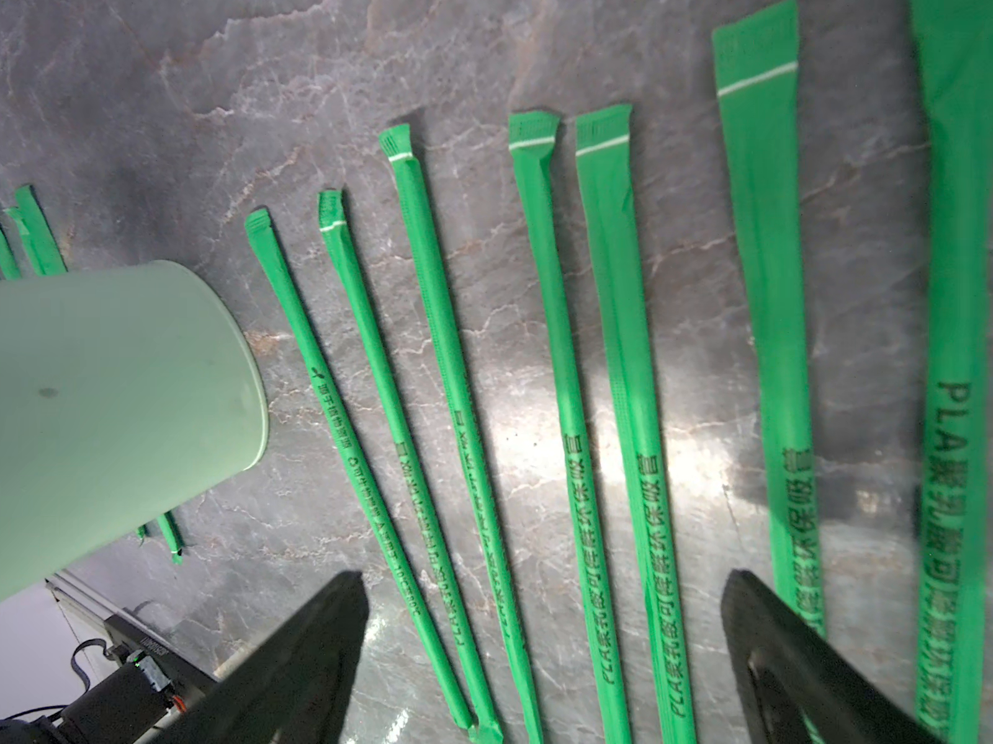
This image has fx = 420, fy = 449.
sideways move needed to align with the mint-green cup? Answer in a sentence.
Answer: I'd say 15.5 centimetres to the left.
How far does the arm still need to advance before the fingertips are even with the mint-green cup? Tell me briefly.
Answer: 6.1 centimetres in the pointing direction.
